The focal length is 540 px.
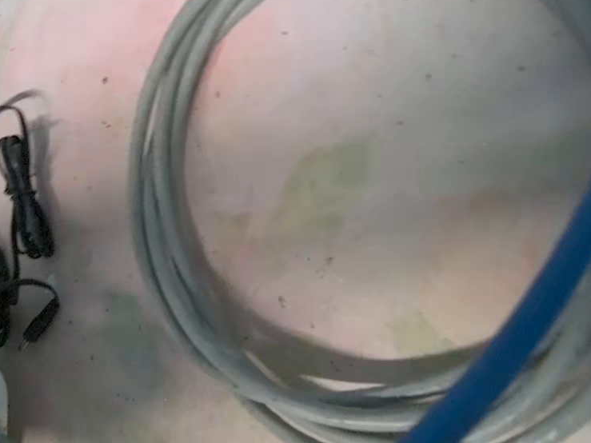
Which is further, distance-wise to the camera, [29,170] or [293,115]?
[29,170]

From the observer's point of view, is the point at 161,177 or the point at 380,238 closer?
the point at 380,238

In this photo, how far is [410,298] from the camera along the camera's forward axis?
189mm

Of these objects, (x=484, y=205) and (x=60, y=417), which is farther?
(x=60, y=417)

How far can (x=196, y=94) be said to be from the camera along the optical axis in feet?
0.795

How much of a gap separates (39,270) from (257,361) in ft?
0.494

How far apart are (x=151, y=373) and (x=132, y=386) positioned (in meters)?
0.015

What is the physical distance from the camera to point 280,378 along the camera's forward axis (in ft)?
0.695

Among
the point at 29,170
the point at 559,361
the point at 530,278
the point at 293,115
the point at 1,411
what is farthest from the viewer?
the point at 29,170

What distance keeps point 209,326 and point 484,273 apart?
0.104m

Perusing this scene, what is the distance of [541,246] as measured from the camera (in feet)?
0.558

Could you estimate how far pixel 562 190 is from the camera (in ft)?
0.552

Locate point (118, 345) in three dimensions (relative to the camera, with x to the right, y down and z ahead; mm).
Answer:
(-87, 58, 258)

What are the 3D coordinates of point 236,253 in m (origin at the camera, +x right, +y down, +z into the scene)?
(-0.025, 0.013, 0.226)

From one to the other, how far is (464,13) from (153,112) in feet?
0.422

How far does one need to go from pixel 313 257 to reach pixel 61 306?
0.155 m

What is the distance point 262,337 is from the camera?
217 millimetres

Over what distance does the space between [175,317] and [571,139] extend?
0.152 metres

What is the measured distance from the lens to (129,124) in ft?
0.861

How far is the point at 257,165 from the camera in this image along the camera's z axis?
0.732ft

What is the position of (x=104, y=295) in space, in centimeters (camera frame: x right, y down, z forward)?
(-9.7, 3.6, 26.5)

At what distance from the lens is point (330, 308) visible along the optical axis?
0.203m

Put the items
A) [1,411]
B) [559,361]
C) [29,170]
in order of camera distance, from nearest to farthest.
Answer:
[559,361] → [1,411] → [29,170]
